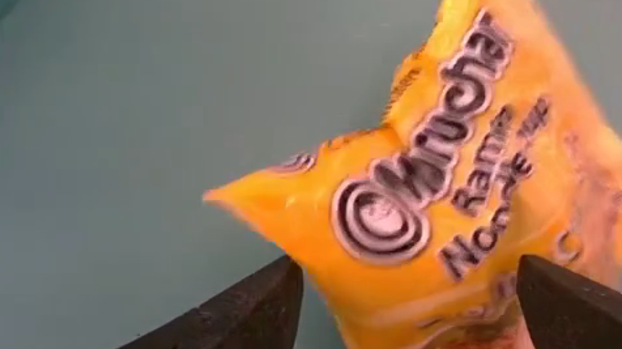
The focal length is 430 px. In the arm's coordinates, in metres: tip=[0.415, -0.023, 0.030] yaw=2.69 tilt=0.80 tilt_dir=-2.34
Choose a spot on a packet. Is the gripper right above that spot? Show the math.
Packet: pixel (476, 208)
Going straight down, the gripper lands at: (412, 272)
Error right in the picture ≈ 0.006 m
Error up in the picture ≈ 0.011 m
Picture right, in the arm's axes = (cos(yaw), sin(yaw)) = (cos(2.69), sin(2.69)) = (-0.900, 0.436)
Picture up, in the arm's axes = (-sin(yaw), cos(yaw)) = (-0.436, -0.900)
Move = error right · picture right + error up · picture up = 0.006 · (-0.900, 0.436) + 0.011 · (-0.436, -0.900) = (-0.010, -0.007) m
New position = tip + move = (0.415, -0.023) + (-0.010, -0.007) = (0.405, -0.030) m
Distance to move = √((-0.010)² + (-0.007)²) = 0.012 m
Lined up (within 0.02 m)? 0.012 < 0.02, so yes
